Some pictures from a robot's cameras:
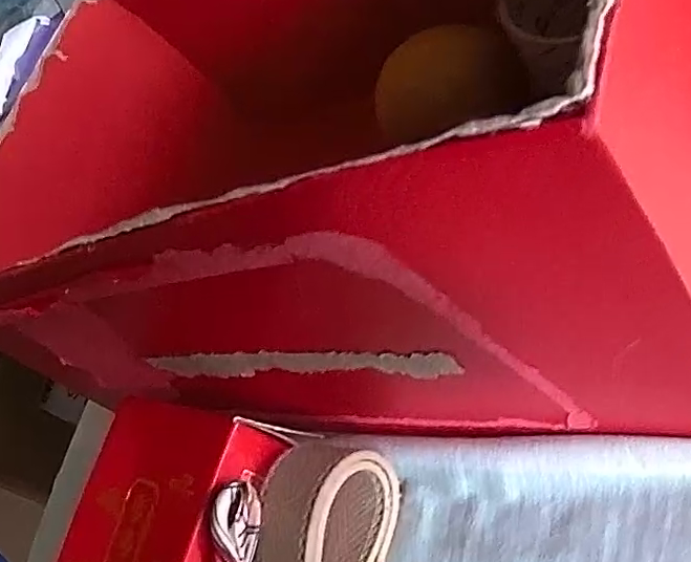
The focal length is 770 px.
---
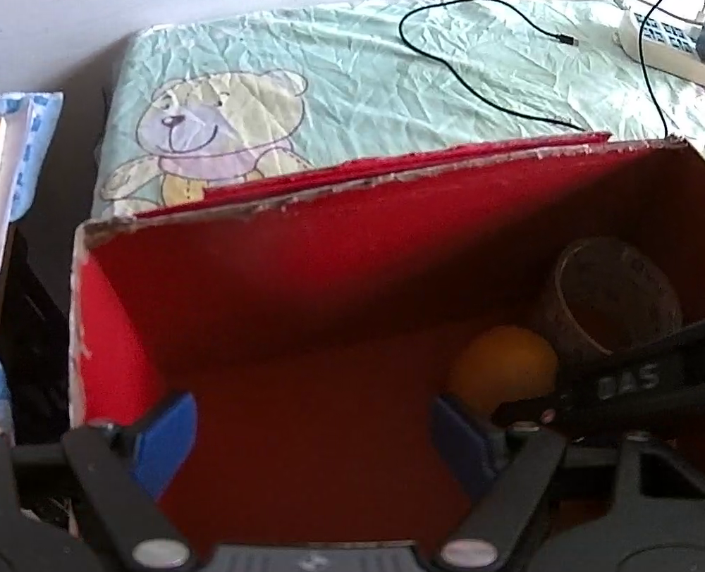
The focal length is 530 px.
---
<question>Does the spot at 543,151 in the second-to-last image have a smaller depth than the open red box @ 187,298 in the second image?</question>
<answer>yes</answer>
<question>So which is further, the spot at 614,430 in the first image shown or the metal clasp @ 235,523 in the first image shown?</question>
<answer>metal clasp @ 235,523 in the first image shown</answer>
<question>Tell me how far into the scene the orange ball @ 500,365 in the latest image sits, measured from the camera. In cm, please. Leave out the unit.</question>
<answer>23.7</answer>
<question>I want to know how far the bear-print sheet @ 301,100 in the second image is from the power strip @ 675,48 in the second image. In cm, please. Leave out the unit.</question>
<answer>45.9</answer>
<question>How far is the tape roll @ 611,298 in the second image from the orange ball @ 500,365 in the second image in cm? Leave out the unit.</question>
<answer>11.8</answer>
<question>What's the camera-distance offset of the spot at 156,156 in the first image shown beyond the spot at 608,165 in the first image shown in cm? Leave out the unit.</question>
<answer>28.6</answer>
